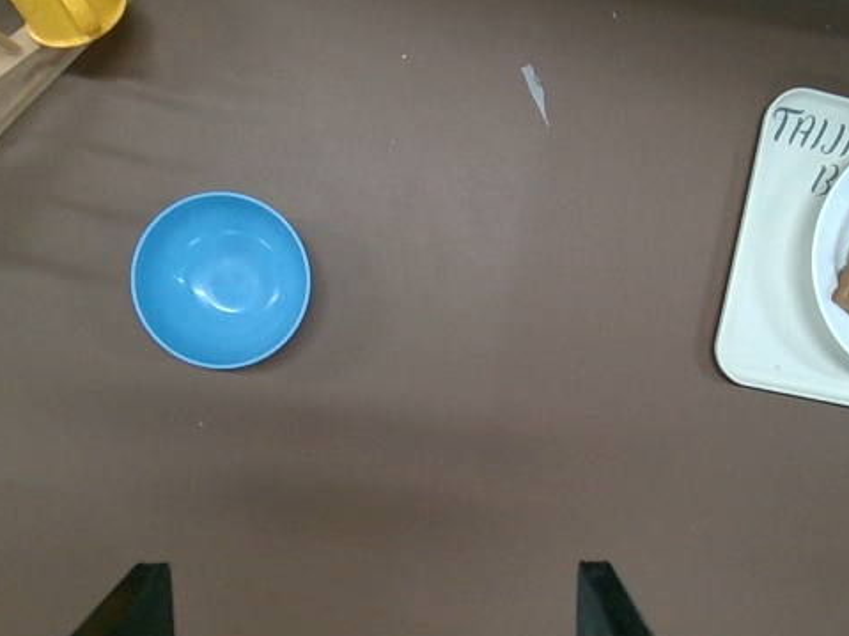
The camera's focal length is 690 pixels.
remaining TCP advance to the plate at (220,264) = 40.3 centimeters
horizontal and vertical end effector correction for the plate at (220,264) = 15.4 centimeters left; 6.9 centimeters up
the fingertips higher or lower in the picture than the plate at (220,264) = lower
